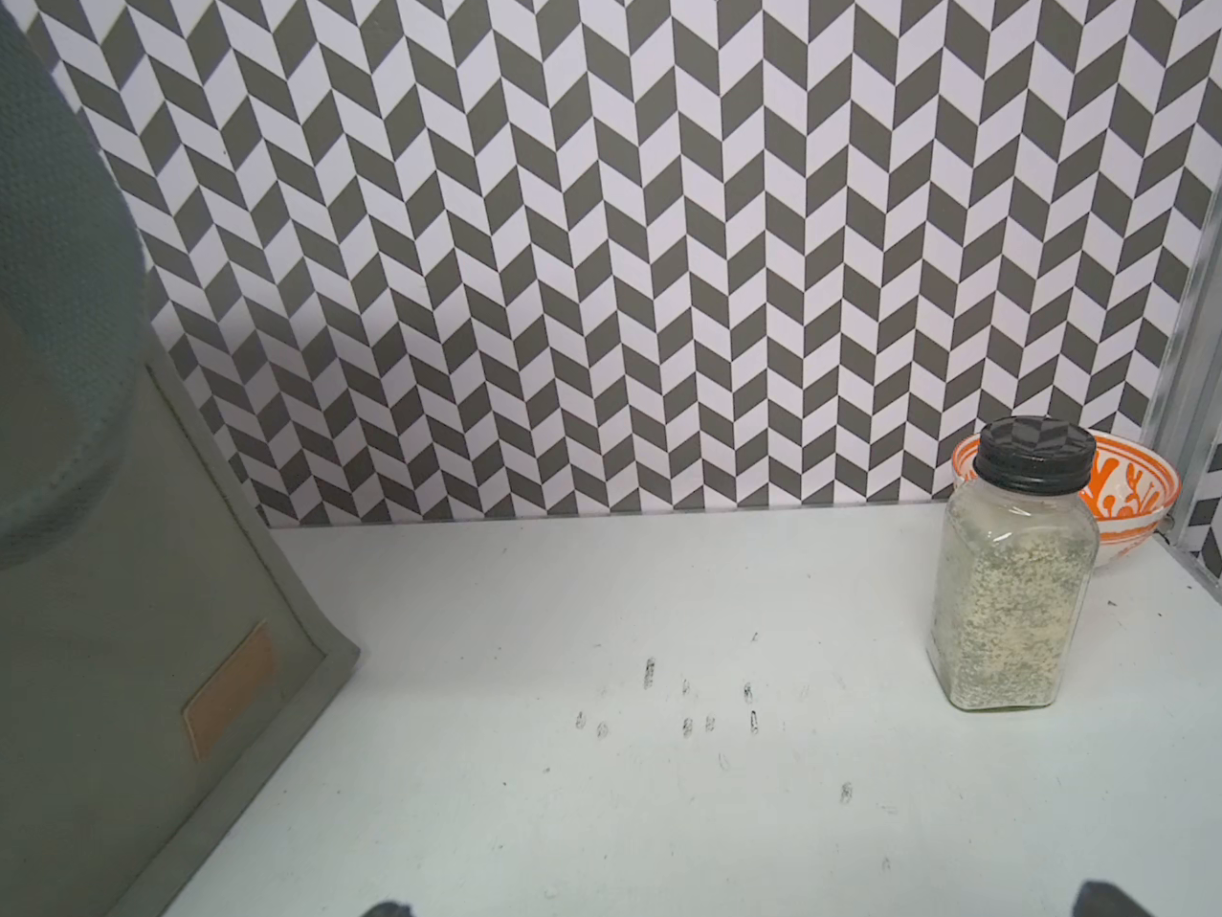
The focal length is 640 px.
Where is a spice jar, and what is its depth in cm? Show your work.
Position in the image: (1011, 584)
Edges: (994, 710), (1040, 417)
Size in the image = sqrt((1040 - 994)**2 + (710 - 417)**2) = 297 px
Physical size ~ 12.4 cm
Distance = focal length * physical size / size in the image = 640 * 12.4 / 297 = 26.7 cm
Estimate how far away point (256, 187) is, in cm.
40.8
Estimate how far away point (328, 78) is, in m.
0.38
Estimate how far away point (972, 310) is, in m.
0.43
